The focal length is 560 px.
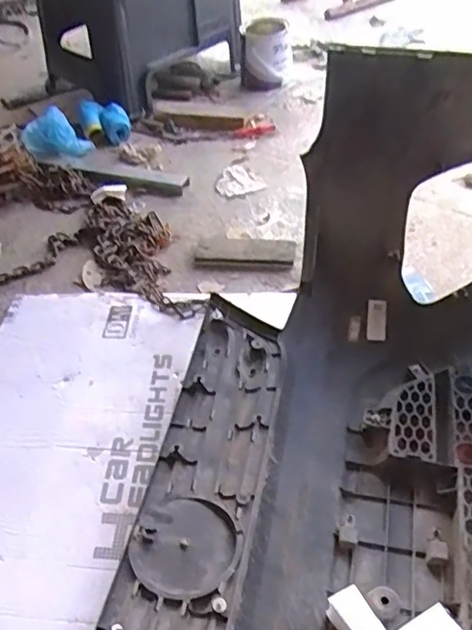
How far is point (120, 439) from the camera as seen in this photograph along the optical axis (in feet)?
2.91

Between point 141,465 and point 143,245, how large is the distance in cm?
58.4

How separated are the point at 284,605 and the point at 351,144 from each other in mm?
788

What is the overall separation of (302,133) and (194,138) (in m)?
0.30

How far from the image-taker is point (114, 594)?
2.122 ft

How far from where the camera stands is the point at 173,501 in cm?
74.7

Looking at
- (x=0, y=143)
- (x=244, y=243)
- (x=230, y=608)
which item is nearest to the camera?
(x=230, y=608)

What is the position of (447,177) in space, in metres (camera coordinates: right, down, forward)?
(0.510, -0.325, 1.454)

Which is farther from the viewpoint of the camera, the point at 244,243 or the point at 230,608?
the point at 244,243

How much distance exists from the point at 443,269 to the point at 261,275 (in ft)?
1.22

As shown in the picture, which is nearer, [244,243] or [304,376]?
[304,376]

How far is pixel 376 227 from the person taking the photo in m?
1.06

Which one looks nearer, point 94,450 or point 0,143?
point 94,450

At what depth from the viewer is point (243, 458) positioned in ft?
2.59

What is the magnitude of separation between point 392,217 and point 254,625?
0.73m

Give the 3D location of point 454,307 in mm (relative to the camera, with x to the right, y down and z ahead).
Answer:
(369, -9, 992)

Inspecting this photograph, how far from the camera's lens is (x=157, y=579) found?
66.2 cm

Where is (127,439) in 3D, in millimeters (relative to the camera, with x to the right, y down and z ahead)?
(-176, 201, 886)

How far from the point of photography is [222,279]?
3.925 feet

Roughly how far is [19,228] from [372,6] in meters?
1.62

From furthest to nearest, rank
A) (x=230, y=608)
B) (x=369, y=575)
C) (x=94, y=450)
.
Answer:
1. (x=94, y=450)
2. (x=369, y=575)
3. (x=230, y=608)

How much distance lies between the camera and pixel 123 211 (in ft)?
4.54

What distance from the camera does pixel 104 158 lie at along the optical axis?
5.129 feet
